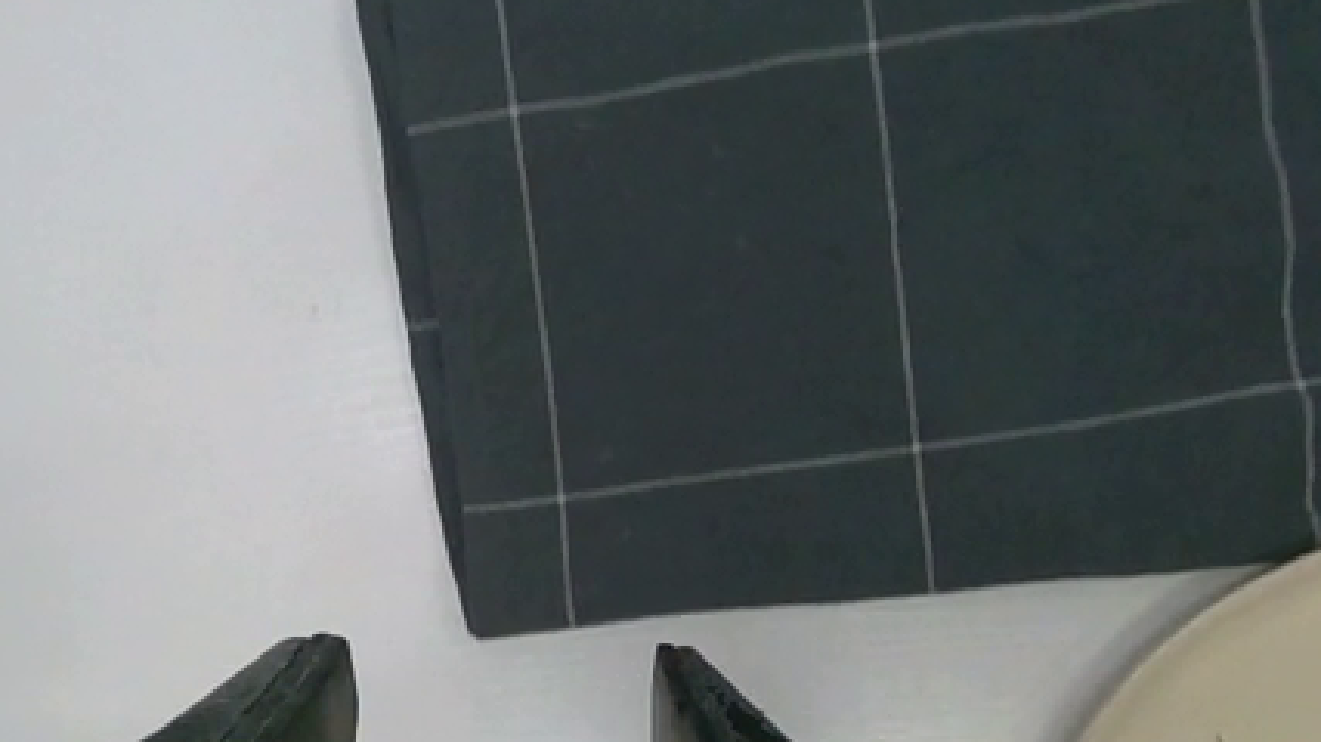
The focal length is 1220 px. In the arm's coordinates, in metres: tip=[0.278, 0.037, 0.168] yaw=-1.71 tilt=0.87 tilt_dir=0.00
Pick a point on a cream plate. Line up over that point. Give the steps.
Cream plate: pixel (1313, 731)
Where the gripper would land: (626, 573)
Offset right in the picture ≈ 0.160 m
Offset up in the picture ≈ -0.034 m
Picture right, in the arm's axes = (cos(yaw), sin(yaw)) = (cos(-1.71), sin(-1.71)) = (-0.139, -0.990)
Picture up, in the arm's axes = (-sin(yaw), cos(yaw)) = (0.990, -0.139)
Move = offset right × picture right + offset up × picture up = 0.160 × (-0.139, -0.990) + (-0.034) × (0.990, -0.139) = (-0.056, -0.154) m
New position = tip + move = (0.278, 0.037) + (-0.056, -0.154) = (0.222, -0.117) m
Length of the move = √((-0.056)² + (-0.154)²) = 0.164 m
Lined up before moving (within 0.02 m)? 0.164 ≥ 0.02, so no
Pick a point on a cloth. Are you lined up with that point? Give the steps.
Cloth: pixel (935, 177)
Where the gripper would land: (626, 573)
Offset right in the picture ≈ 0.074 m
Offset up in the picture ≈ 0.096 m
Picture right, in the arm's axes = (cos(yaw), sin(yaw)) = (cos(-1.71), sin(-1.71)) = (-0.139, -0.990)
Picture up, in the arm's axes = (-sin(yaw), cos(yaw)) = (0.990, -0.139)
Move = offset right × picture right + offset up × picture up = 0.074 × (-0.139, -0.990) + 0.096 × (0.990, -0.139) = (0.085, -0.087) m
New position = tip + move = (0.278, 0.037) + (0.085, -0.087) = (0.363, -0.050) m
Length of the move = √(0.085² + (-0.087)²) = 0.122 m
Lined up (within 0.02 m)? 0.122 ≥ 0.02, so no
